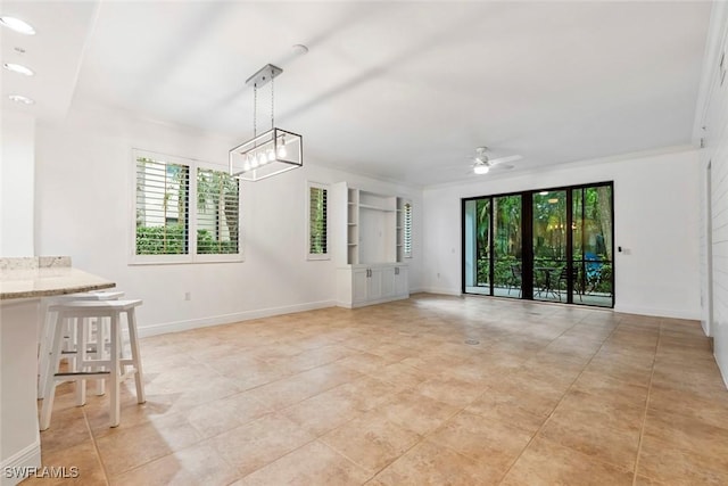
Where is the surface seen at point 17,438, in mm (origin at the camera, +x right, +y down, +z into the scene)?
(-1693, 956, 1620)

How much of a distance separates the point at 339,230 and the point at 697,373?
5.33 meters

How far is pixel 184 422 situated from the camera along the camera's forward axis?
221cm

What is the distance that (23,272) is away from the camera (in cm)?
264

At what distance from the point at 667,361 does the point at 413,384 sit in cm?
272

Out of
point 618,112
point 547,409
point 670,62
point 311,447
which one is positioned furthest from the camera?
point 618,112

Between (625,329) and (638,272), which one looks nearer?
(625,329)

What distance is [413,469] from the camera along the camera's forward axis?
1725mm

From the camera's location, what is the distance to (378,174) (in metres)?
7.57

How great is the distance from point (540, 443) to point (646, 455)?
539mm

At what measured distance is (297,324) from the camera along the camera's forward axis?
16.5ft

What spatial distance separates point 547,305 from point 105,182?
755cm

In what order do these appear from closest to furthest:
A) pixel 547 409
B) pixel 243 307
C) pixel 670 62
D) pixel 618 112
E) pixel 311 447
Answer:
pixel 311 447
pixel 547 409
pixel 670 62
pixel 618 112
pixel 243 307

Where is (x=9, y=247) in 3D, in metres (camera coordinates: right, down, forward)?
(-3.43, 0.04, 3.21)

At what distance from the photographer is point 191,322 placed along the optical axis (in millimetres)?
4738

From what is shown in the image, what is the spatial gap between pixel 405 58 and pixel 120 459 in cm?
350

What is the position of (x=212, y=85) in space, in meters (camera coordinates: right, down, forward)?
(-1.59, -1.64, 3.47)

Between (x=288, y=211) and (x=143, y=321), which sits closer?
(x=143, y=321)

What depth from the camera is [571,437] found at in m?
2.02

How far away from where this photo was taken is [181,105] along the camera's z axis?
3.98 metres

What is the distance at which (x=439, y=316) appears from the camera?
5.62 meters

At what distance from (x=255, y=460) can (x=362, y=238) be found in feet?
19.5

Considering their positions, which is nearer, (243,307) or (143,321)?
(143,321)
